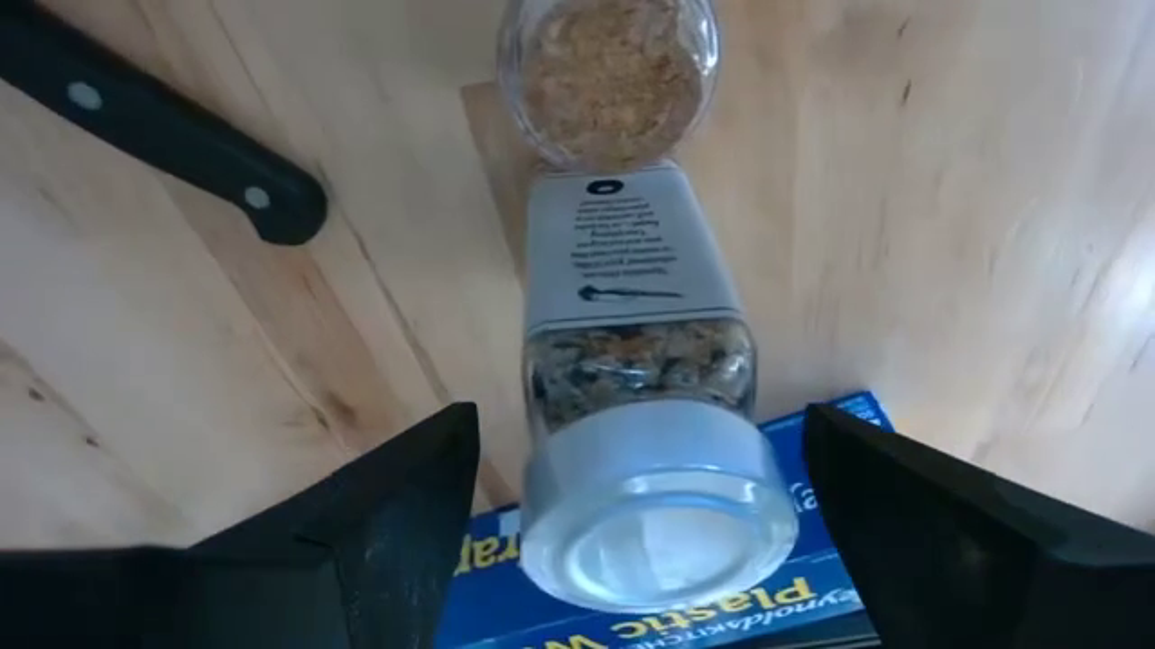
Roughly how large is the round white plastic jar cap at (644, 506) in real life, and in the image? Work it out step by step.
True span ≈ 4.0 cm
Endpoints: (524, 506), (791, 506)
Span in the image = 791 - 524 = 267 px
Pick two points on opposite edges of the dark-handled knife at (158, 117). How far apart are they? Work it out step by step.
True span ≈ 1.8 cm
Endpoints: (135, 155), (174, 92)
Span in the image = √((174 - 135)² + (155 - 92)²) = 74 px
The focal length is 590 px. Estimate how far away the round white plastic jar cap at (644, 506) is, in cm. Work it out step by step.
Distance = focal length · true span / span in the image = 590 · 4.0 / 267 = 8.8 cm
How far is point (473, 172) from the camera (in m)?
0.161
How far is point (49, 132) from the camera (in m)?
0.147
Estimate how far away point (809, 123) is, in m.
0.158
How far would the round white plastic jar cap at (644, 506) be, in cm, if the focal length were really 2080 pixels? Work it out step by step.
Distance = focal length · true span / span in the image = 2080 · 4.0 / 267 = 31.2 cm
